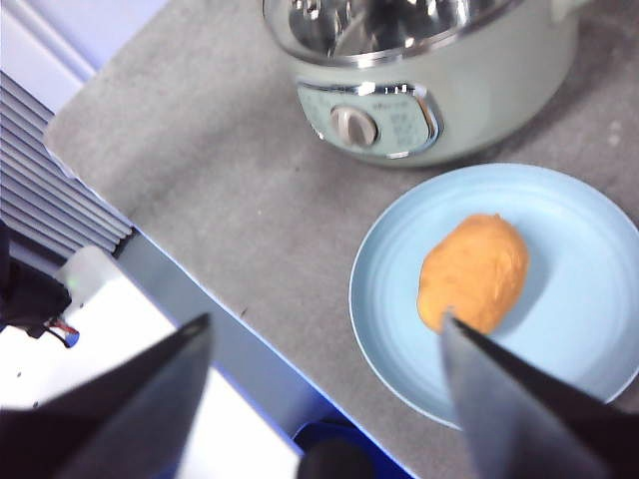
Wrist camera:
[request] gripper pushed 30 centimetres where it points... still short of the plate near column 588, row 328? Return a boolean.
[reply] false
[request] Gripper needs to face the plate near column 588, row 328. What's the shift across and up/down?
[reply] 17.1 centimetres to the right / 9.0 centimetres down
